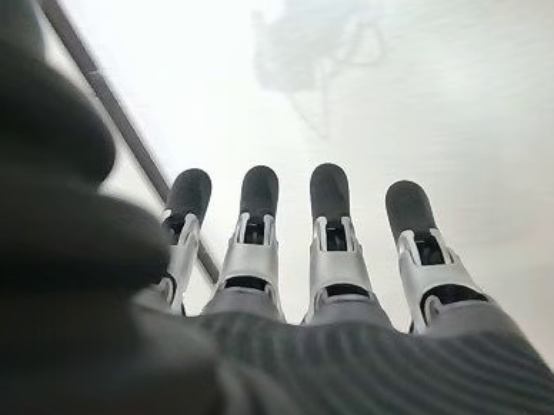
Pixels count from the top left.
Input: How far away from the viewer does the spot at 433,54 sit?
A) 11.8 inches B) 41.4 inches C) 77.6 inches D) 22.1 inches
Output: D
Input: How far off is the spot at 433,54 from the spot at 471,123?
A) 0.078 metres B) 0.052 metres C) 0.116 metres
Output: C
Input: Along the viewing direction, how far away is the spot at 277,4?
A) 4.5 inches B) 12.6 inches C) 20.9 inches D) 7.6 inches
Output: C
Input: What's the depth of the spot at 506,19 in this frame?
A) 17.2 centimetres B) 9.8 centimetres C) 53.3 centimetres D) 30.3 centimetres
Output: C
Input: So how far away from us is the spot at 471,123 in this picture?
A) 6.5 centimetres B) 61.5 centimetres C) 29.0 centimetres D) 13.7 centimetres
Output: B
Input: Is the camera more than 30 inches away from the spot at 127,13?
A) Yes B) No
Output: B
